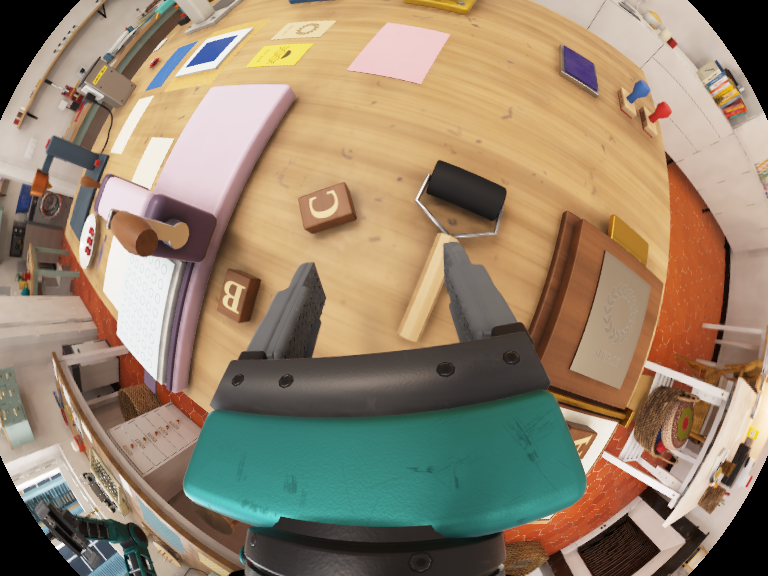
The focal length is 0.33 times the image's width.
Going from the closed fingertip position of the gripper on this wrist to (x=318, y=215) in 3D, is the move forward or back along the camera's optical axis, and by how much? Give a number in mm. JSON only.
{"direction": "forward", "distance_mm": 71}

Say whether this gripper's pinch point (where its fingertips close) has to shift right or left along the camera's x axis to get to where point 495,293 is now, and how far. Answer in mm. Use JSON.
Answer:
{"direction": "right", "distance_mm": 47}

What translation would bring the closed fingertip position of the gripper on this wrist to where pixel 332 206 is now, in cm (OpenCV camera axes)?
(-4.6, -6.6, 7.0)

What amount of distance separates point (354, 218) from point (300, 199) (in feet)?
0.19

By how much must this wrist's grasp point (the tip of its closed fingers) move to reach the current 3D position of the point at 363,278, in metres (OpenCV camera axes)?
(-0.018, 0.001, 0.091)

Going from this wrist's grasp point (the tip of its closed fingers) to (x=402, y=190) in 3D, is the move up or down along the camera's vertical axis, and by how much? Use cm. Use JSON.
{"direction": "up", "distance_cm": 8.9}

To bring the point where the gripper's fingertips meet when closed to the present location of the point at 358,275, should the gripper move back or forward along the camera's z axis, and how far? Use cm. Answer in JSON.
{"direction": "forward", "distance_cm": 9.1}

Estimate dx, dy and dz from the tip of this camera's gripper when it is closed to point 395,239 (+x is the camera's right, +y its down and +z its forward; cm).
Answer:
(1.3, -3.7, 8.9)

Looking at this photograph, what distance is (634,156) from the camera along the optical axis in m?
0.21

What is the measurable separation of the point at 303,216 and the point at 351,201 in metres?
0.05

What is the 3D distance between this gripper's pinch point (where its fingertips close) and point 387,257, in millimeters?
91

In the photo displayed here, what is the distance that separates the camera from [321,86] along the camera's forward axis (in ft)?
0.83

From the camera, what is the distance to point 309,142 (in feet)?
0.82

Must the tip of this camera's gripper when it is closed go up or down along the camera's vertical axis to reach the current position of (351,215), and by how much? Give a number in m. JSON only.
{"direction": "up", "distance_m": 0.057}

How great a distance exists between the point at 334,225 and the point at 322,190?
3.7 cm

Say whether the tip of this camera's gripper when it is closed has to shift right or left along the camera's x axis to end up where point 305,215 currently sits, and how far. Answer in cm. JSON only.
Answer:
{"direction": "left", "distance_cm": 7.3}

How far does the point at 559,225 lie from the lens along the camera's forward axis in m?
0.23

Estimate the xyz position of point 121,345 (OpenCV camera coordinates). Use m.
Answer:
(-2.292, 0.502, 1.303)

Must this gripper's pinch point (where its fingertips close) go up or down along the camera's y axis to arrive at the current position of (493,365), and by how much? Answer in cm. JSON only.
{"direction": "down", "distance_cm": 2.9}

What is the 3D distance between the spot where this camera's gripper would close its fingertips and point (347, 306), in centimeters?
10.2
